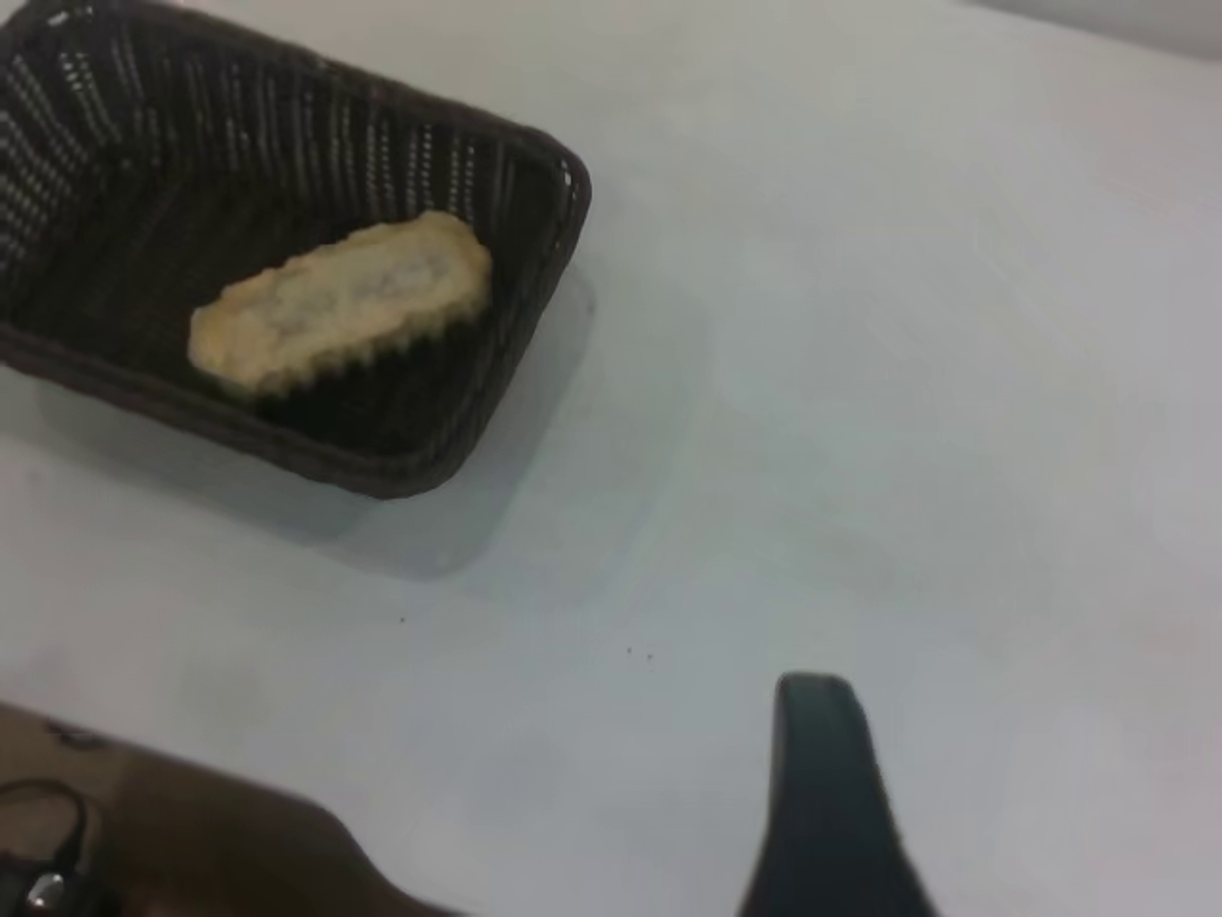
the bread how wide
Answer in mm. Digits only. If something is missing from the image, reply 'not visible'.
61

